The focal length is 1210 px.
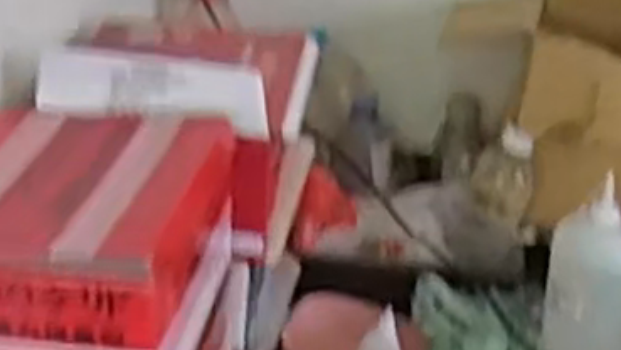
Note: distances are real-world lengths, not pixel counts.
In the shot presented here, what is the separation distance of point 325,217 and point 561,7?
36.7cm

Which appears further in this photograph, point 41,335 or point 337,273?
point 337,273

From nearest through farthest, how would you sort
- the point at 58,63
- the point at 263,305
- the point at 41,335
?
the point at 41,335 → the point at 58,63 → the point at 263,305

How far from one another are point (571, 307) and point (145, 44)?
482mm

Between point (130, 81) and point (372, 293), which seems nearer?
point (130, 81)

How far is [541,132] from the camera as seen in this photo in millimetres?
1201

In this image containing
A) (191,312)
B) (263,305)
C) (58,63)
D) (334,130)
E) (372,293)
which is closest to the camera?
(191,312)

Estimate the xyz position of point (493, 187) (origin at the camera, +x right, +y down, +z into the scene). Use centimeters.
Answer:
(20.1, 1.4, 131.6)

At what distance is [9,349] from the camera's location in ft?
2.526

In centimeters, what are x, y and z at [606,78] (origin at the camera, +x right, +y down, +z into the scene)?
(28.9, -9.4, 117.0)

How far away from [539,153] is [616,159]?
0.266ft

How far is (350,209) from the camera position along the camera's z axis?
1284 millimetres

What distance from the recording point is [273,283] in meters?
1.155

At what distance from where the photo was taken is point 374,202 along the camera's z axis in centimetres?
129.6

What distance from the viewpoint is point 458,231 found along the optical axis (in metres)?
1.278

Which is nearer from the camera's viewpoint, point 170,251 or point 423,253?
point 170,251

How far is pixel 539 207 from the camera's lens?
50.41 inches

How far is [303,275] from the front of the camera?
1.263m

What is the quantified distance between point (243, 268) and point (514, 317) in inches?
12.87

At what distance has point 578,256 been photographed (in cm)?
115.6

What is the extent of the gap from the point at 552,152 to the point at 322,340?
11.76 inches

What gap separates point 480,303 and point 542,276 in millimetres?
82

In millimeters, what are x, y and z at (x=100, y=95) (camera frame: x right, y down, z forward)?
(-167, -64, 966)
